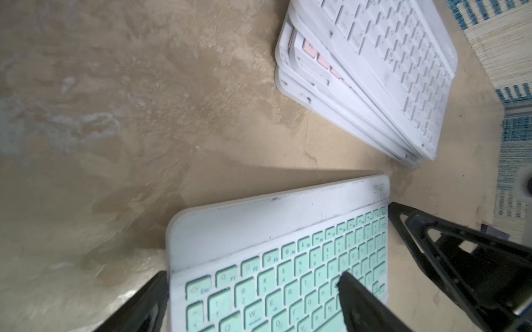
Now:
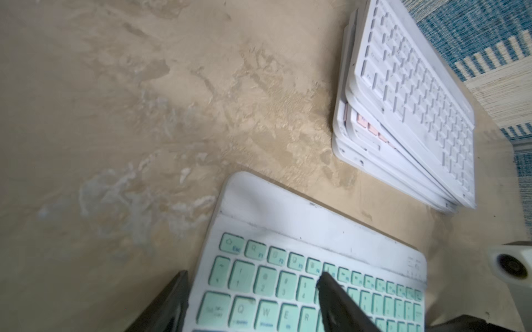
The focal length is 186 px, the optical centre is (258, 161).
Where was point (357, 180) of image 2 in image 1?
[303, 120]
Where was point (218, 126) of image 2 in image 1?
[115, 32]
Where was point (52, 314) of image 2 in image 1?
out of view
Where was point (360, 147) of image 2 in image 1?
[307, 81]
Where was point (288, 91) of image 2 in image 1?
[218, 3]
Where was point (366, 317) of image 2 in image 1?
on the gripper
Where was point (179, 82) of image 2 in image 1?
out of view
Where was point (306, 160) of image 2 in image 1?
[239, 89]
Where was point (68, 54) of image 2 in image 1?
out of view
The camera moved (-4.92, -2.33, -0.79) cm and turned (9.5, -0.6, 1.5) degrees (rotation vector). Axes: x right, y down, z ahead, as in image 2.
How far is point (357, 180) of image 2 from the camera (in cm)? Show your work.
In image 1: (303, 120)
Lens distortion: small
With the camera's turn undone = (303, 120) rotated by (-9.5, 0.6, -1.5) degrees = (303, 150)
Parallax in x = 303 - 357 = -54 px
Pixels from centre = 303 - 258 = 45 px
Depth = (focal length * move right - pixels from centre * move ahead) / parallax = (186 * (-4.92) - 45 * (-0.79)) / (-54) = (-915.12 - (-35.55)) / (-54) = -879.57 / (-54) = 16.3 cm
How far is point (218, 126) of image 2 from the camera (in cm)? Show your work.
In image 1: (115, 32)
Lens distortion: small, but non-square pixels can throw off triangulation
Depth ~ 11.3 cm
